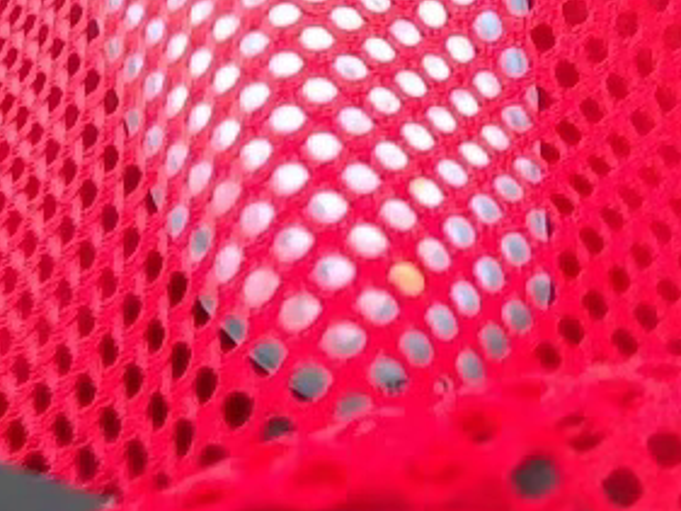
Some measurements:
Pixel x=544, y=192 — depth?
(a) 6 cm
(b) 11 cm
b
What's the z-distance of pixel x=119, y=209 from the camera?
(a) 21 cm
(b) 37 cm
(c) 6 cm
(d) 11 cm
d
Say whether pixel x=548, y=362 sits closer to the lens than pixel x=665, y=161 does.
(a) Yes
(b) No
a
